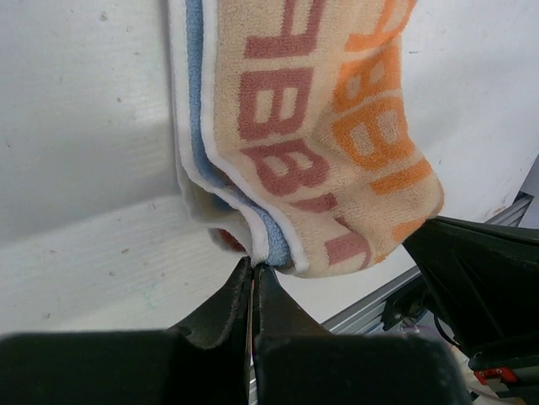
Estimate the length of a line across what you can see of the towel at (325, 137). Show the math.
True size ≈ 10.8 cm
Edges: (203, 139), (408, 136)
Size in the image = sqrt((408 - 203)^2 + (139 - 136)^2) = 205 px
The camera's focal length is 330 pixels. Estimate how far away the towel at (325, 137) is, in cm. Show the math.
Distance = focal length * true size / size in the image = 330 * 10.8 / 205 = 17.4 cm
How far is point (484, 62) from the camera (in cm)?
29.1
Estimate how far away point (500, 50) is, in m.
0.297
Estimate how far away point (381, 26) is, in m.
0.179
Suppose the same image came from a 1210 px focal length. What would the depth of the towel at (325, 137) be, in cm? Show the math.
Distance = focal length * true size / size in the image = 1210 * 10.8 / 205 = 63.7 cm
